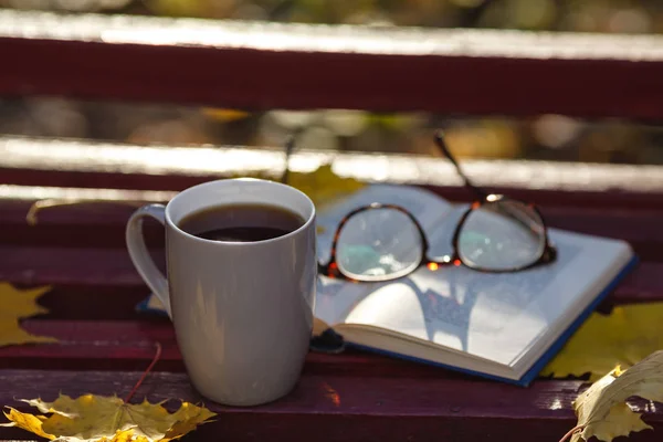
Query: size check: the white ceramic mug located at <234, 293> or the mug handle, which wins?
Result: The white ceramic mug.
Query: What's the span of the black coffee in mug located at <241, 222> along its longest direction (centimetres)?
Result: About 6.9 cm.
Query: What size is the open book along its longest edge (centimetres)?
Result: About 25.6 cm.
